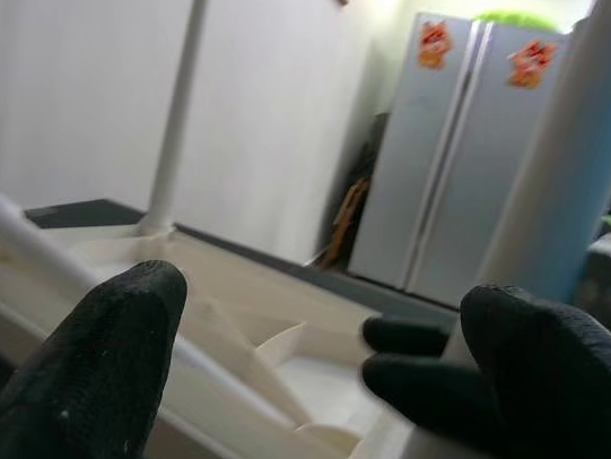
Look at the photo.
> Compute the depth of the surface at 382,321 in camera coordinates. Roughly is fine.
21 cm
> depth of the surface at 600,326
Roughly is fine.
7 cm
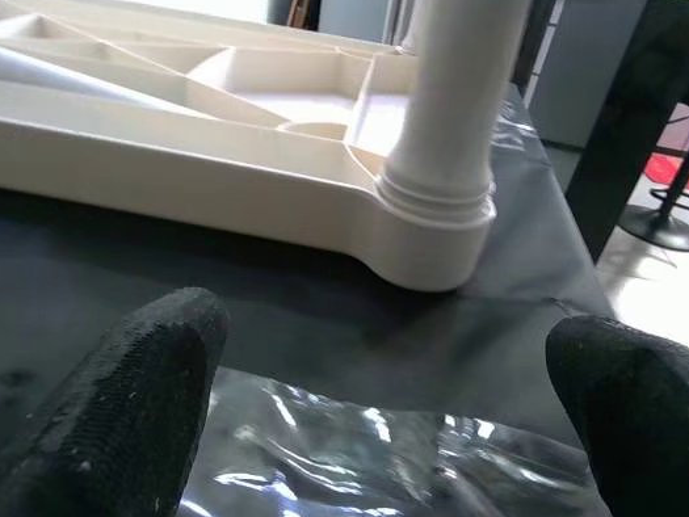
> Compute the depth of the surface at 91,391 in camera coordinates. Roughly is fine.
6 cm
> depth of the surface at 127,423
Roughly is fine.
6 cm
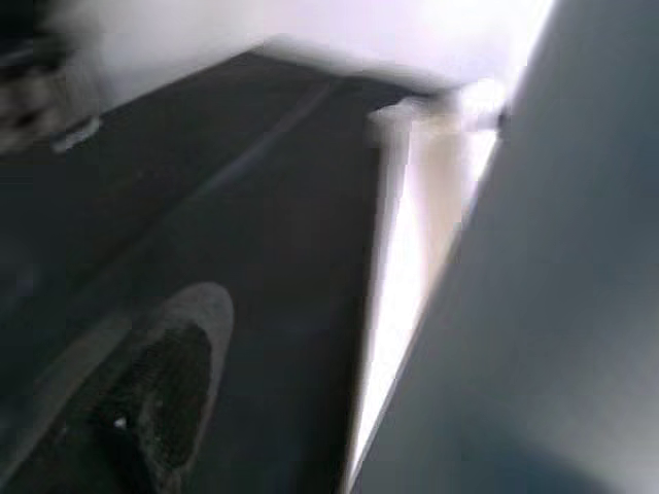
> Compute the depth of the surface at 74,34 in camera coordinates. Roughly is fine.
85 cm
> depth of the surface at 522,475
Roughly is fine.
9 cm
